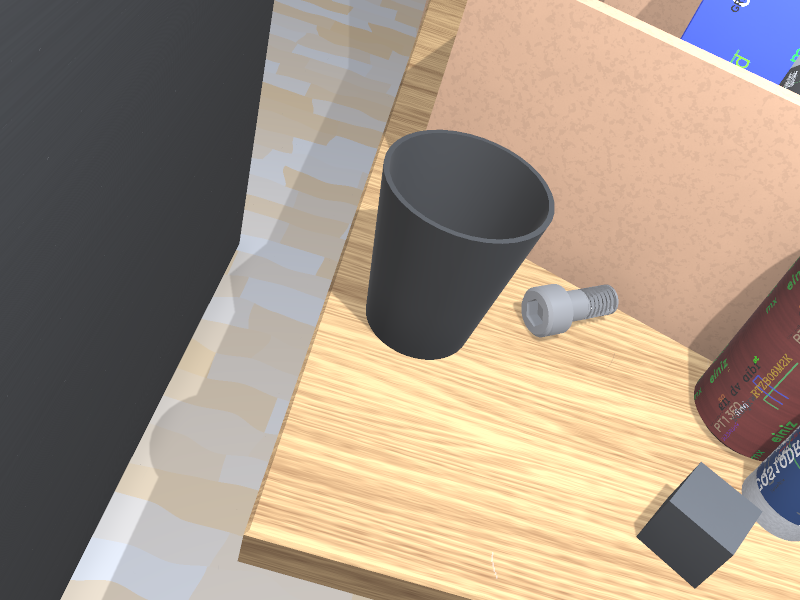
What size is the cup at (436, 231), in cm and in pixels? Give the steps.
Physical size ≈ 12.3 cm
Endpoints: (370, 325), (498, 145)
Size in pixels = √((498 − 370)² + (325 − 145)²) = 221 px
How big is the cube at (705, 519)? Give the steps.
Physical size ≈ 5.0 cm
Endpoints: (667, 564), (733, 488)
Size in pixels = √((733 − 667)² + (564 − 488)²) = 101 px
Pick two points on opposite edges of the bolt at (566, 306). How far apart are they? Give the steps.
Physical size ≈ 6.3 cm
Endpoints: (522, 314), (617, 298)
Size in pixels = √((617 − 522)² + (314 − 298)²) = 96 px
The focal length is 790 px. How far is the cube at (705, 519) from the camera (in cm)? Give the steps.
Depth = focal length × physical size / size in pixels = 790 × 5.0 / 101 = 39.1 cm
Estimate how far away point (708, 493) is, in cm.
38.8
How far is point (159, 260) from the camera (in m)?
0.942
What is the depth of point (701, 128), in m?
0.436
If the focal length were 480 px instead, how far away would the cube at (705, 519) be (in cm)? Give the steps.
Depth = focal length × physical size / size in pixels = 480 × 5.0 / 101 = 23.8 cm
